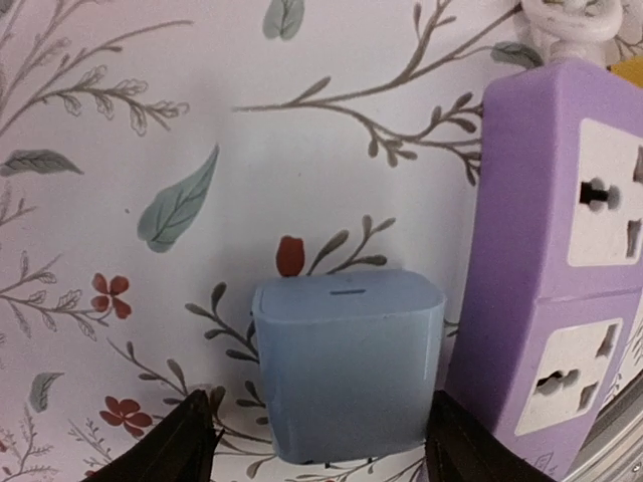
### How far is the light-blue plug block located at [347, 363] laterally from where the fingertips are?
It comes to 6 mm to the right.

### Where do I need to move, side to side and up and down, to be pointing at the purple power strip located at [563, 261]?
Jog 54 mm to the right and 55 mm up.

